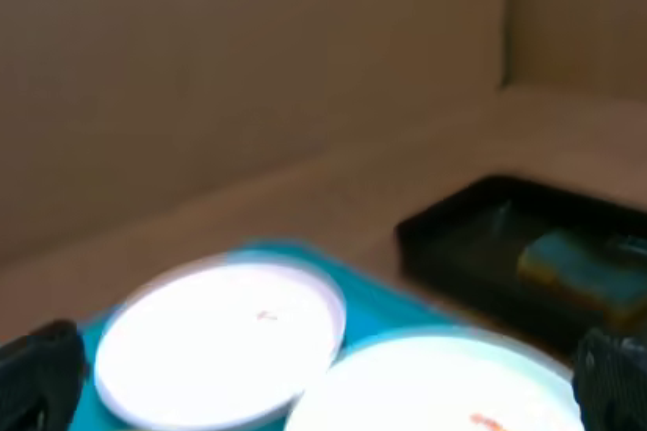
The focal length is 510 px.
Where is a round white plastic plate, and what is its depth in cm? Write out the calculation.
Pixel: (221, 339)
Edge pixels: (101, 343), (340, 343)
Apparent size = 340 - 101 = 239 px
Actual size ≈ 18.0 cm
Depth = focal length * actual size / apparent size = 510 * 18.0 / 239 = 38.4 cm
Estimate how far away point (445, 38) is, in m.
0.932
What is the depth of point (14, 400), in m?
0.075
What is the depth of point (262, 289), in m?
0.450
